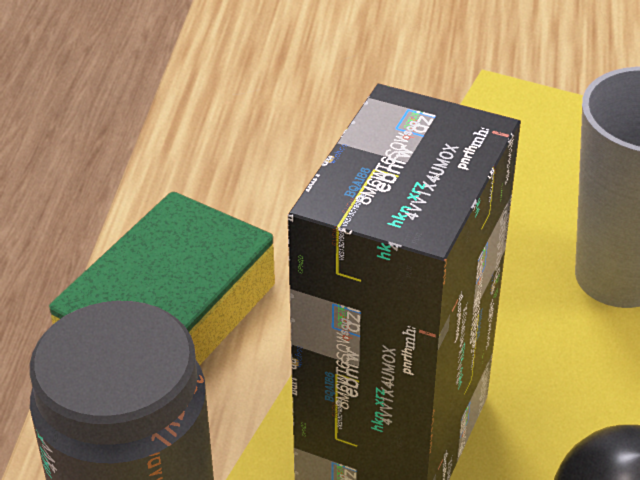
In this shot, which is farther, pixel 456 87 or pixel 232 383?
pixel 456 87

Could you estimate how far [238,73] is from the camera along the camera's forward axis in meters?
0.855

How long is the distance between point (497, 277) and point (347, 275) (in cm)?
10.5

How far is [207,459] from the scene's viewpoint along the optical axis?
51.3cm

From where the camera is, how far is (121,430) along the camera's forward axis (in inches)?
18.35

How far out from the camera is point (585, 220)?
68.2 centimetres

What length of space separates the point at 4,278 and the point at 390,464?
1364mm

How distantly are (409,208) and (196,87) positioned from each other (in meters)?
0.363

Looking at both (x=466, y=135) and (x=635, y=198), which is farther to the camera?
(x=635, y=198)

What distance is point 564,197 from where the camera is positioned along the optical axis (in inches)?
30.25

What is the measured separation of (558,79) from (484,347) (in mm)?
286

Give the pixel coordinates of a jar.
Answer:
(120, 397)

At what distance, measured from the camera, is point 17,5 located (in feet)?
7.696

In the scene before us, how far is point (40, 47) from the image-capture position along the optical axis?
2256 mm

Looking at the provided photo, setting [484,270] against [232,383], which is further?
[232,383]

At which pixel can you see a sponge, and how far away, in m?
(182, 270), 0.676 m

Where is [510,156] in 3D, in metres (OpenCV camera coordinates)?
(0.076, -0.033, 0.547)

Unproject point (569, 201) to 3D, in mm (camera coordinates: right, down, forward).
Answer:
(139, -21, 766)

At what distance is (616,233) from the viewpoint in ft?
2.192
